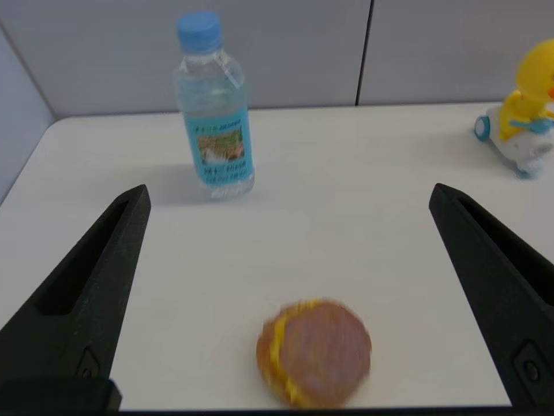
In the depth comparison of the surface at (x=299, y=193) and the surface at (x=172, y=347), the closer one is the surface at (x=172, y=347).
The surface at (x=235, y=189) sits 0.380 m from the camera.
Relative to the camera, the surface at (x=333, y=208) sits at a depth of 0.377 m.
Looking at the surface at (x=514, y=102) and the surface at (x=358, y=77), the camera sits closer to the surface at (x=514, y=102).
